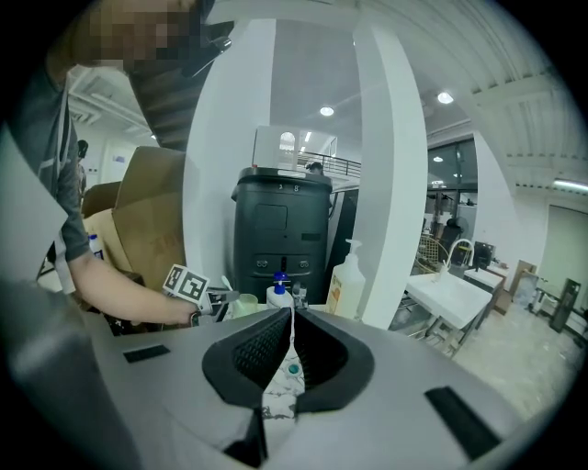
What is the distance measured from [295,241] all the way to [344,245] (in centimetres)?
40.4

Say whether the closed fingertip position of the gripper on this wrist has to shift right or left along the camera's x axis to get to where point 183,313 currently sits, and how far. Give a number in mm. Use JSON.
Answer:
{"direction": "left", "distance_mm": 245}

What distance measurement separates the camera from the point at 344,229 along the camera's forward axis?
0.959 m

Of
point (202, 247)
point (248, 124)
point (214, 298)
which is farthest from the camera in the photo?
point (248, 124)

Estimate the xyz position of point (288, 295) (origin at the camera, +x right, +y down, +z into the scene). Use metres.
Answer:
(-0.019, 0.166, 0.383)

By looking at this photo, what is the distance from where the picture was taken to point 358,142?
544.9cm

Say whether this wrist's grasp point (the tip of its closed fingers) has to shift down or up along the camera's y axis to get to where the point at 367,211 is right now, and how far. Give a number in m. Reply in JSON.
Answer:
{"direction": "up", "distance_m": 0.169}

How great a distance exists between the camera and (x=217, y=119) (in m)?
0.549

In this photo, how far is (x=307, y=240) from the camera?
0.763 m

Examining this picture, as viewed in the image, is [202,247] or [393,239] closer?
[393,239]

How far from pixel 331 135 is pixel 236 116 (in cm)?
615.3

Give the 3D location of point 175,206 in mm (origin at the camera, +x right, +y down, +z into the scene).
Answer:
(-680, -180, 636)

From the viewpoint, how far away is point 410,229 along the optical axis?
0.462 m

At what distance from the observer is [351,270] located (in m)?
0.359

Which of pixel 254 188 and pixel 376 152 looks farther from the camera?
pixel 254 188

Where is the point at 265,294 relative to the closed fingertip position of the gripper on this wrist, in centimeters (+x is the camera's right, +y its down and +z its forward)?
(-17.2, 28.2, 67.0)

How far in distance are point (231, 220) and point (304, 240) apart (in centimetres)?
66.0

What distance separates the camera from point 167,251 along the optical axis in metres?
0.584

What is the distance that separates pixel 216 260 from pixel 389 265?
933 millimetres

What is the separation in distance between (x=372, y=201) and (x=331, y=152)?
641.9 cm

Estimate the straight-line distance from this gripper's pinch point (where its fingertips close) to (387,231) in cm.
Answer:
48.7

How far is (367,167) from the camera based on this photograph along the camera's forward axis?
562 millimetres

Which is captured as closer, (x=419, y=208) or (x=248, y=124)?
(x=419, y=208)

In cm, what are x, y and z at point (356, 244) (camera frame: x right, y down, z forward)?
(17.0, 2.0, 37.0)

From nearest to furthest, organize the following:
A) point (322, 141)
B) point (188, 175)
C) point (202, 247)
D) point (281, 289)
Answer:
point (281, 289) → point (188, 175) → point (202, 247) → point (322, 141)

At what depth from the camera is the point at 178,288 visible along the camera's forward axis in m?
0.237

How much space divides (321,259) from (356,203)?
0.441 metres
